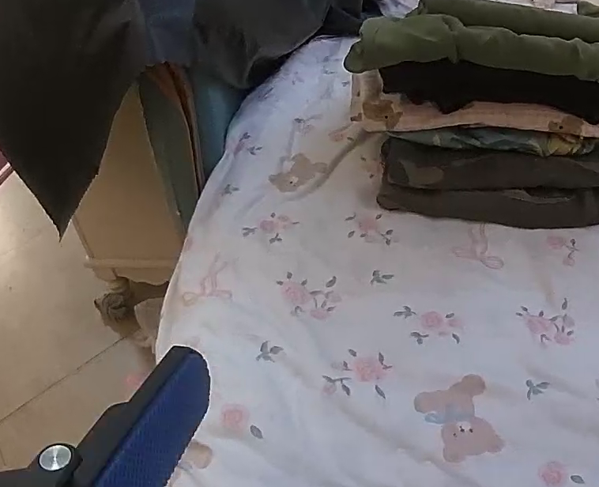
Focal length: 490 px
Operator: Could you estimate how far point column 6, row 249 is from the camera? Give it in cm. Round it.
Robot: About 130 centimeters.
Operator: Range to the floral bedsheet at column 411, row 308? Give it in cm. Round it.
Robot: About 38 centimeters.
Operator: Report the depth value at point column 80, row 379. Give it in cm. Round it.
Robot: About 92 centimeters.
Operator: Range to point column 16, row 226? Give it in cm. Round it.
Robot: About 138 centimeters.
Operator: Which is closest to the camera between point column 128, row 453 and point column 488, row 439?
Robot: Point column 128, row 453.
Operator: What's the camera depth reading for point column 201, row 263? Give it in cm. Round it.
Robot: About 44 centimeters.
